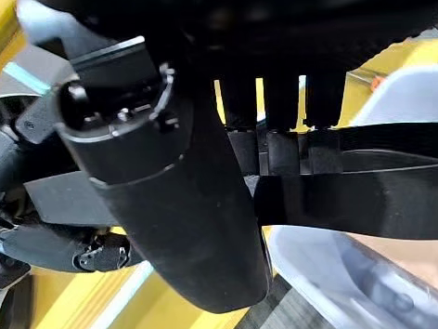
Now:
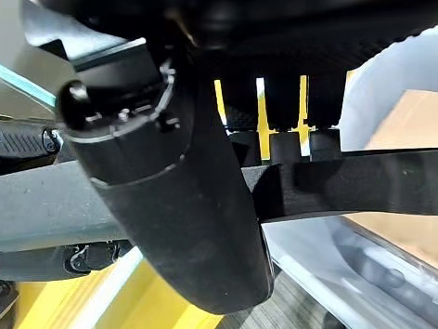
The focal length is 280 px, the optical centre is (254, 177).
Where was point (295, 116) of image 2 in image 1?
on the gripper
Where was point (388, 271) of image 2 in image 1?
[397, 296]
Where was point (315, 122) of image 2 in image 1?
on the gripper
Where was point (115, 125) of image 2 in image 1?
on the gripper
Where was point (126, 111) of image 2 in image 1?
on the gripper
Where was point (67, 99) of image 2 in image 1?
on the gripper
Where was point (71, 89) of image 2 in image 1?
on the gripper
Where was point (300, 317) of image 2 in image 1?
out of view
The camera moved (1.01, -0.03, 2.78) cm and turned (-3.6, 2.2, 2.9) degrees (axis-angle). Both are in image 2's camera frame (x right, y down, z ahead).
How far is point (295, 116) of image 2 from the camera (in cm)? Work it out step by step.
Same point in image 1: it moves with the camera, so can't triangulate
Depth by eye ≈ 11.3 cm
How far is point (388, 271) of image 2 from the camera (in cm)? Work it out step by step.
Same point in image 1: (397, 296)
Lens distortion: small
With the camera's turn undone = (397, 296) rotated by (3.6, -2.2, -2.9) degrees = (386, 267)
Disparity in y = 267 - 271 = -4 px, too small to triangulate
Depth by eye ≈ 53.0 cm
